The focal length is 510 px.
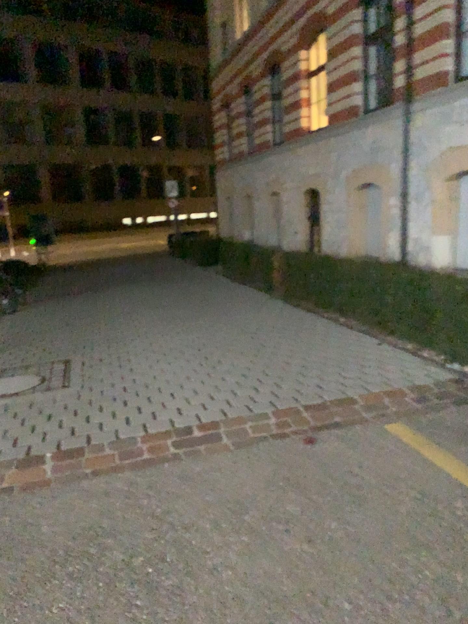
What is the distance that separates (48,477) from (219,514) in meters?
1.20

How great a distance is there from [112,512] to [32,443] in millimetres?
1211

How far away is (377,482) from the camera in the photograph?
281cm

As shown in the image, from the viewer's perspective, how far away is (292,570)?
2.18m

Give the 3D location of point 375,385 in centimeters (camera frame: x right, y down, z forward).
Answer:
(116, 65, 416)

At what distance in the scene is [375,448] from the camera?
10.5ft

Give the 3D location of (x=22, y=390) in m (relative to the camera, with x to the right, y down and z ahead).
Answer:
(-1.96, 0.79, 4.73)

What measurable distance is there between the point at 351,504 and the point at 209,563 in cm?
80

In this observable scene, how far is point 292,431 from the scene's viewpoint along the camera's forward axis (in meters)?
3.54

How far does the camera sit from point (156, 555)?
234 cm

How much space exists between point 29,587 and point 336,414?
2272 mm

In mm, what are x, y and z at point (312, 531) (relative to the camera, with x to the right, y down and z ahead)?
(377, 1078, 2428)

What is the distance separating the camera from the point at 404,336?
4988mm

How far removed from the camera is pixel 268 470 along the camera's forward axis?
3.04 meters

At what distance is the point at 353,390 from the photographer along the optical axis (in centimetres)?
411

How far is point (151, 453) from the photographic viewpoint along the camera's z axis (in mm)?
3383

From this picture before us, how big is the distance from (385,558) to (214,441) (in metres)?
1.52
